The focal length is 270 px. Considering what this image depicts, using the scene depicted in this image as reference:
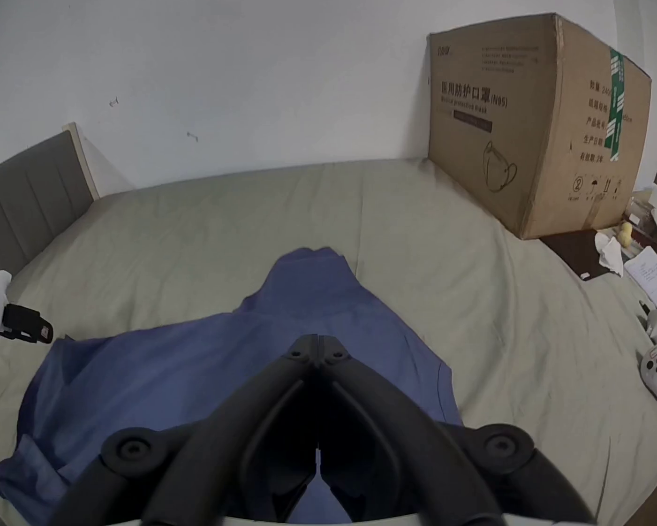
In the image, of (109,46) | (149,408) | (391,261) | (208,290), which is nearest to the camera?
(149,408)

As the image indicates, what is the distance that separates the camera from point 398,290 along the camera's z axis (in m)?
0.424

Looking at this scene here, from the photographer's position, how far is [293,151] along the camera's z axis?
36.67 inches

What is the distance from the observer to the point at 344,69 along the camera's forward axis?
76.0cm

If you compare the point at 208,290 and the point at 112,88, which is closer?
the point at 208,290

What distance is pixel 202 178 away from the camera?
0.906 m

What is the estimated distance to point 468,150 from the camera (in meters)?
0.676

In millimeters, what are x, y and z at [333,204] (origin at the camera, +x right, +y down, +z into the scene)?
(13, -149, 668)

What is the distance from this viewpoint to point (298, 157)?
37.34 inches

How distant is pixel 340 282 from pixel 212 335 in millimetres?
216

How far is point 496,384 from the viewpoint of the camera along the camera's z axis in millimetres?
278

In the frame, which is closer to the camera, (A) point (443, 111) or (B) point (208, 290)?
(B) point (208, 290)

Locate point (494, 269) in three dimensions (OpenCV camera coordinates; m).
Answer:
(0.311, 0.020, 0.443)

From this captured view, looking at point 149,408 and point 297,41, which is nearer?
point 149,408

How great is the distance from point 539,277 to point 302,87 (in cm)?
89.8

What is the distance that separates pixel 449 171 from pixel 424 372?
74.0 centimetres

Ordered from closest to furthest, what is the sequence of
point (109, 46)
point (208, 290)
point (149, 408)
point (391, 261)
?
point (149, 408), point (208, 290), point (391, 261), point (109, 46)

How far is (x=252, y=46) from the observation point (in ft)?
2.215

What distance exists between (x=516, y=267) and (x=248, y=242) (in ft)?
1.803

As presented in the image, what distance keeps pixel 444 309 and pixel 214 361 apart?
1.114 ft

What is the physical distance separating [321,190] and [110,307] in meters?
0.607

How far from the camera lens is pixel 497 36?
38.5 centimetres

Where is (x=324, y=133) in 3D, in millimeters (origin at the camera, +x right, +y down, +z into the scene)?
(-10, -473, 902)
